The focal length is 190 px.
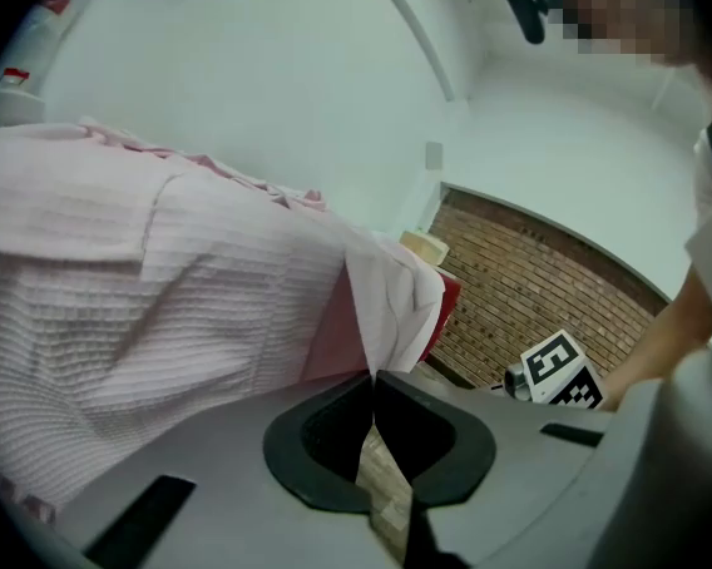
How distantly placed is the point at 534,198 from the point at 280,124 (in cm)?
152.2

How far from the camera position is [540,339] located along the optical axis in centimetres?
94.0

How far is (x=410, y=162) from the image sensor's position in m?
1.20

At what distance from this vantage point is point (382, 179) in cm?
113.1

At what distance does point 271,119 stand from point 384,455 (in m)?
1.45

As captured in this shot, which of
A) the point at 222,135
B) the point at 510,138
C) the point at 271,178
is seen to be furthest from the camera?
the point at 510,138

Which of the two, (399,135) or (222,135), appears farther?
(399,135)

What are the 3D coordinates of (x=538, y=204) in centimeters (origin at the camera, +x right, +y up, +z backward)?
(119.1, 52.4, -87.2)

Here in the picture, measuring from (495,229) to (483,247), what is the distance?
166 mm

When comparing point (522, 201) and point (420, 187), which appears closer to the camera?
point (522, 201)

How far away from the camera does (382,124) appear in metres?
0.90

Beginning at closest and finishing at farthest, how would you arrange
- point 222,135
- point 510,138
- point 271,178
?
point 222,135, point 271,178, point 510,138

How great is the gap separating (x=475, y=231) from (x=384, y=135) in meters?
0.95

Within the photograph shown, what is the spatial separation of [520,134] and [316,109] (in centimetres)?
145.0

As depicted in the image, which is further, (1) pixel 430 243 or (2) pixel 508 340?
(2) pixel 508 340

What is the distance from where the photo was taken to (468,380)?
1238 millimetres

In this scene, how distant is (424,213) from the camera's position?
1.38 meters

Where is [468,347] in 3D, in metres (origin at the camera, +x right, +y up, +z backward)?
(0.845, -0.488, -1.262)

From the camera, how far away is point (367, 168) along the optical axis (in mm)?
1008

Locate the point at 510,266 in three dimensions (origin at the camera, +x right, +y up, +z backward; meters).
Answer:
(1.098, 0.126, -1.102)

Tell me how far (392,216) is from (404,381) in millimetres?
1432

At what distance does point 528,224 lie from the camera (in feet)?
3.33

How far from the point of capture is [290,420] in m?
0.06
